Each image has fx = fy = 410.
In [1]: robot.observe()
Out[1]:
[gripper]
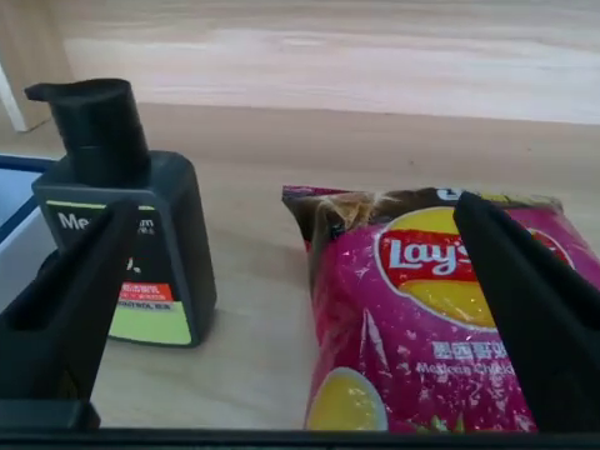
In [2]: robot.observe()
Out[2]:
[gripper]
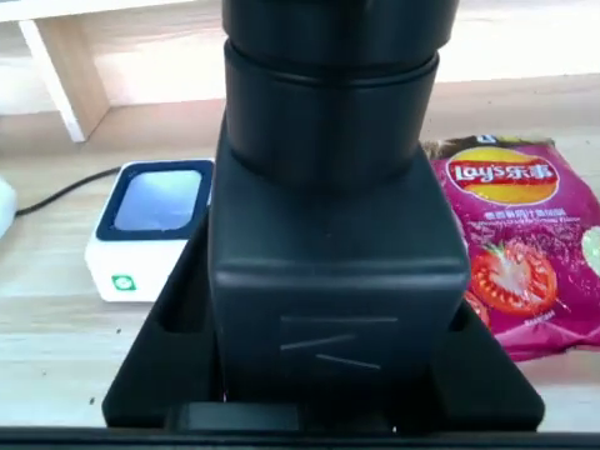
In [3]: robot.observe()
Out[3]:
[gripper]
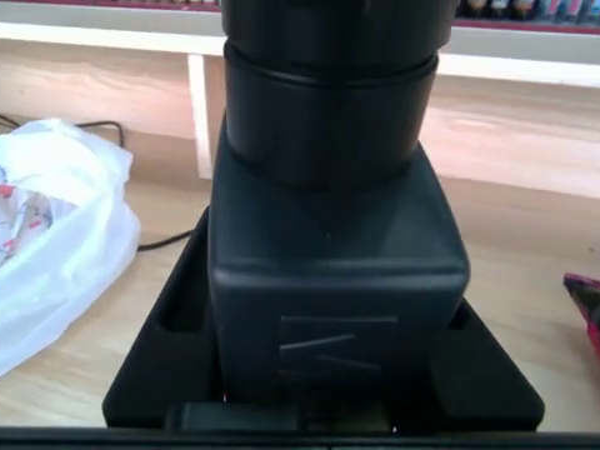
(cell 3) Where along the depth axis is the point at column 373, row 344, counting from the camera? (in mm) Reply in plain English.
Roughly 67 mm.

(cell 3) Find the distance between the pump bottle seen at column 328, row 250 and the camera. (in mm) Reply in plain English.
The pump bottle seen at column 328, row 250 sits about 60 mm away.

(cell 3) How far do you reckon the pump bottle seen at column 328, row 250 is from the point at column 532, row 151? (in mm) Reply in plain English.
The distance is about 477 mm.

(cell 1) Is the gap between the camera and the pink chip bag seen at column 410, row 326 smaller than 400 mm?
yep

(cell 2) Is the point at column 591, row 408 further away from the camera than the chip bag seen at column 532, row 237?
nope

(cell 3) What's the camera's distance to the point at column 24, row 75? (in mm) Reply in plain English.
The camera is 588 mm from the point at column 24, row 75.

